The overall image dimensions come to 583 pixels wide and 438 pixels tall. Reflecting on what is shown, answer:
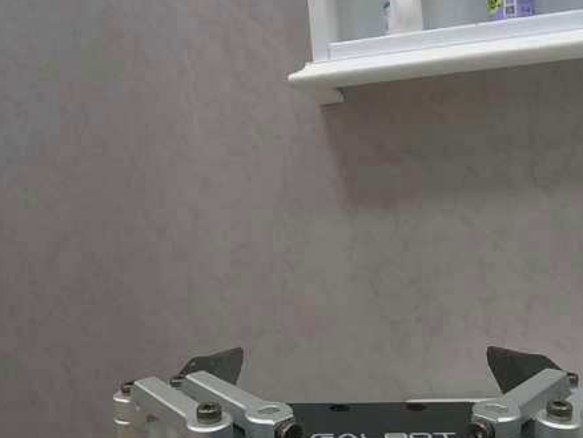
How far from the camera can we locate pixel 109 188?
71.6 cm

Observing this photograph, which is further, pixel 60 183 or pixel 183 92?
pixel 60 183

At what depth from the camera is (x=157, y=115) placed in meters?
0.69

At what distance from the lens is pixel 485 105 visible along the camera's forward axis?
1.893 feet

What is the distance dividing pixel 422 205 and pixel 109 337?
1.502 feet

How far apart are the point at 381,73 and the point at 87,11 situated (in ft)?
1.41

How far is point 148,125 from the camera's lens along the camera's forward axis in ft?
2.28

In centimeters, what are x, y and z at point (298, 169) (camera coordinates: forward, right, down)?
(64.3, 1.0, -6.0)

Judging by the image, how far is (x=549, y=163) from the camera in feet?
1.84

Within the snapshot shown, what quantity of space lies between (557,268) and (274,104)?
1.258ft

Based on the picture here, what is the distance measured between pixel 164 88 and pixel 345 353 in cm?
40.5

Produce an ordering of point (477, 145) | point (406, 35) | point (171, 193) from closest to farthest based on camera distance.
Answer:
point (406, 35), point (477, 145), point (171, 193)

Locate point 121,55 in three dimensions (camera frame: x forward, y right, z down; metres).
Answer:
(0.698, -0.216, -0.210)

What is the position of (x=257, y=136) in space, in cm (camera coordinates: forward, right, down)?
(65.5, -4.1, -10.1)

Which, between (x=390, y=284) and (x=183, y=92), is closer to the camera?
(x=390, y=284)

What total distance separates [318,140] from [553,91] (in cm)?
27.0

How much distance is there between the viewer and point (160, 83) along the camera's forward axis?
2.250 ft

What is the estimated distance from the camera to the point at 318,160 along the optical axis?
2.083 ft

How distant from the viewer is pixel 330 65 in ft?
1.65

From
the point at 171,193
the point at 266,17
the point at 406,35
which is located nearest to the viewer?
the point at 406,35

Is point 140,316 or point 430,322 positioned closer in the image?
point 430,322

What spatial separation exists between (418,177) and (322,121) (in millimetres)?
133

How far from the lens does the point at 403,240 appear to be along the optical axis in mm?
613
